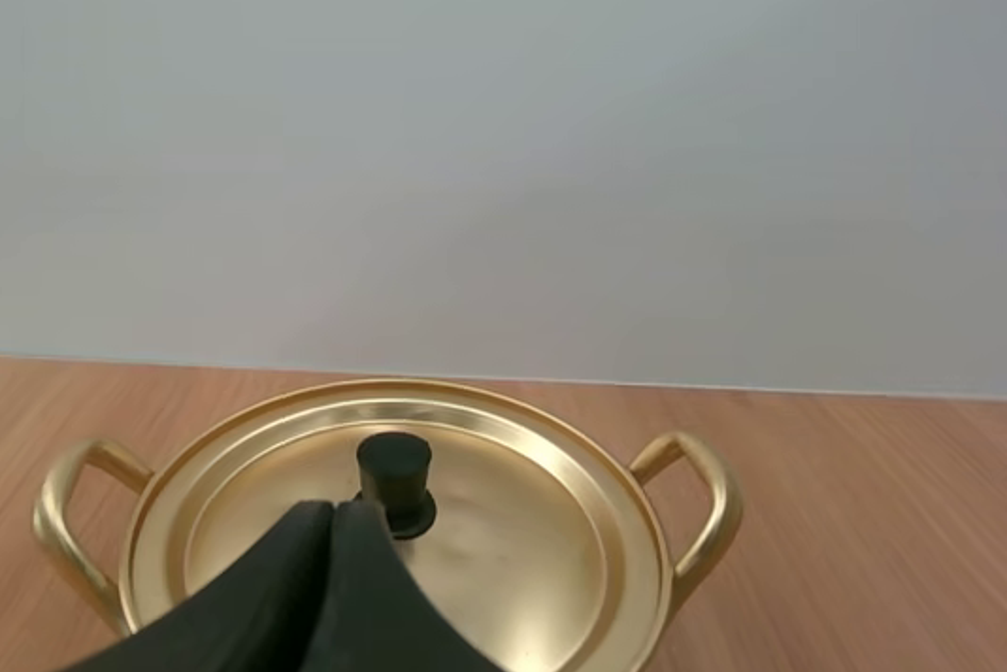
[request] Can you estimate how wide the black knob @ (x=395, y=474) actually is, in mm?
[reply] 20 mm.
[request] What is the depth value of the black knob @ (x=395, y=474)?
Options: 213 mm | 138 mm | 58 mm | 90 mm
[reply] 213 mm
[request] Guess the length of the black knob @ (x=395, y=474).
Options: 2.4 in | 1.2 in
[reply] 1.2 in
